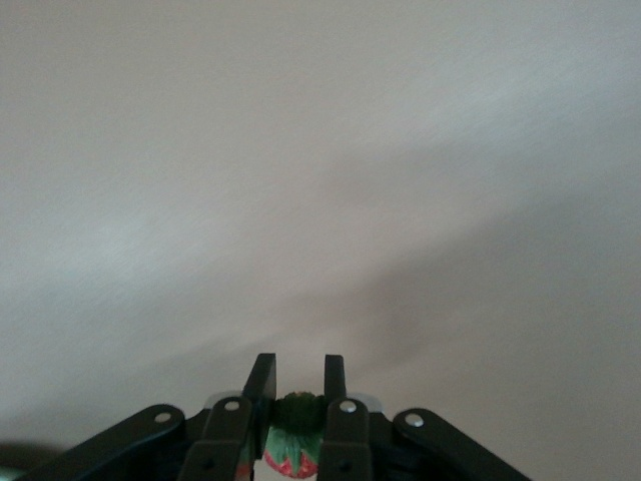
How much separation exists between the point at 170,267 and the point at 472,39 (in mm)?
223

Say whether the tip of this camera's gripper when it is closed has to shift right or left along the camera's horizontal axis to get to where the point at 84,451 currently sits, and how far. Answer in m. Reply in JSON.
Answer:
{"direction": "left", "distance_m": 0.048}

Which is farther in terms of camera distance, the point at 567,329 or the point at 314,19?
the point at 567,329

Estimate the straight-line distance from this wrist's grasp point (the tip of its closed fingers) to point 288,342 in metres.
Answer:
0.077

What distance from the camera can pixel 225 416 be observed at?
0.365ft

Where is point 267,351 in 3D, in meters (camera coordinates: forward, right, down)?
(0.241, -0.035, 0.066)

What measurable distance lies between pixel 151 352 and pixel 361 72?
211mm

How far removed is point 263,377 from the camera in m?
0.140

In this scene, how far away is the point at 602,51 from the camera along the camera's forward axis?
226 millimetres

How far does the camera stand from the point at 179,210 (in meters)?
0.231

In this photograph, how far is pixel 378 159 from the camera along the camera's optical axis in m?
0.230

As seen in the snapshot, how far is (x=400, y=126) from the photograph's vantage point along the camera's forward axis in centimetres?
22.8

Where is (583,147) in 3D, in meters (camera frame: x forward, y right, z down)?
(0.232, 0.156, -0.058)

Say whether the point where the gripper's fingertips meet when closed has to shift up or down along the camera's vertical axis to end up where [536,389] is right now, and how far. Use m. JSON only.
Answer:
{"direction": "down", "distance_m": 0.030}

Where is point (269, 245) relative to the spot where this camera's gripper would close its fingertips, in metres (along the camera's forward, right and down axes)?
(0.070, -0.022, -0.062)

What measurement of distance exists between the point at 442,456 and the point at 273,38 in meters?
0.220

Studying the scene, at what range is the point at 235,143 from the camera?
0.747 ft

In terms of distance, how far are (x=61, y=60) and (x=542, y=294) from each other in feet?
1.045

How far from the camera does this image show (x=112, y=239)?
23.3cm

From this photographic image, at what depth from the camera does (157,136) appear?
0.227 metres

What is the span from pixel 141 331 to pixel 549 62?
0.293 m

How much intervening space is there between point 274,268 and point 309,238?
0.028 meters

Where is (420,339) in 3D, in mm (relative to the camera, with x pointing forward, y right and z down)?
(242, 60, 59)
